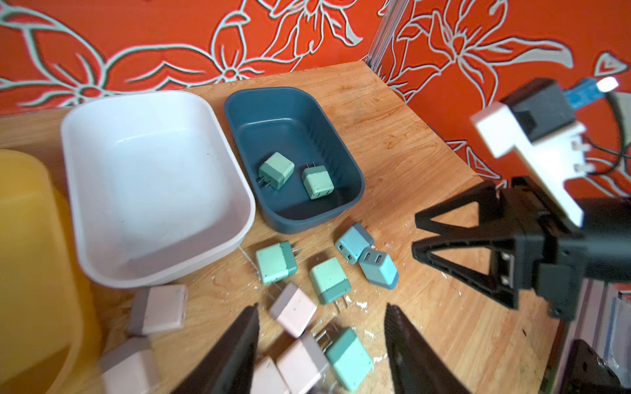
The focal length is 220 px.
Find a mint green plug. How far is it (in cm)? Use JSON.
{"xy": [274, 170], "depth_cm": 34.9}
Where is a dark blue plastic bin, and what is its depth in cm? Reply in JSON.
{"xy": [277, 119], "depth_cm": 43.9}
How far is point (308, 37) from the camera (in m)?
0.539
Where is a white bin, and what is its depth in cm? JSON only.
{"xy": [163, 199], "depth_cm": 30.5}
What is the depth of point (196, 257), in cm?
22.3
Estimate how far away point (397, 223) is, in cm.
39.9
